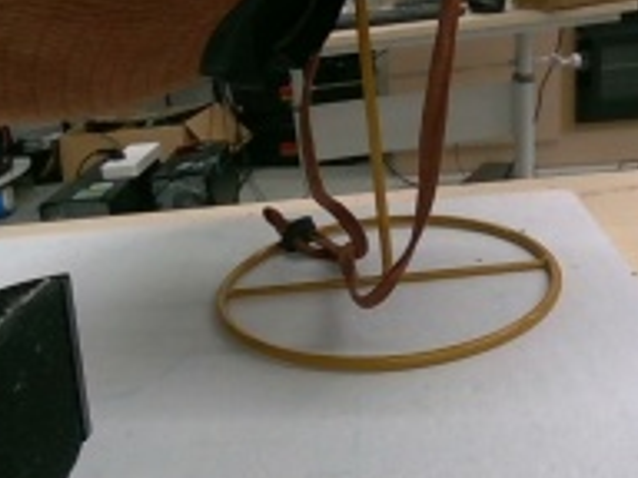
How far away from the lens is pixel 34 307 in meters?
0.081

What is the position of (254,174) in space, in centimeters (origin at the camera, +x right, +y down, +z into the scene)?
(-23.6, -23.4, 266.9)

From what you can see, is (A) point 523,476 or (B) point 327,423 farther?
(B) point 327,423

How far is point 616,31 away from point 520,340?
97.35 inches

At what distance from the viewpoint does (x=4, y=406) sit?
2.89 inches

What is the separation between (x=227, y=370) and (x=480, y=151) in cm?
237.4

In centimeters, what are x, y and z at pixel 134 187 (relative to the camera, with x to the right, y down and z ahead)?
(-42.8, -11.8, 169.9)

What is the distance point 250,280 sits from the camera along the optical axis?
36.9 centimetres

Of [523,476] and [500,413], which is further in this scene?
[500,413]

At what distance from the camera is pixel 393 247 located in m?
0.385

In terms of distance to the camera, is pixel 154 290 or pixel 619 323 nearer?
pixel 619 323

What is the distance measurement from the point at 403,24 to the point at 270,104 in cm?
136.7

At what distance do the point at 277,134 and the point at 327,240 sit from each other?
95.53 inches

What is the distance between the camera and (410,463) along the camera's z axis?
22.1 cm

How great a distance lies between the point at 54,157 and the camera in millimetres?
3161

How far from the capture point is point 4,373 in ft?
0.242

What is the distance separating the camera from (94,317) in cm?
35.1

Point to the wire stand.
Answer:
[450,273]
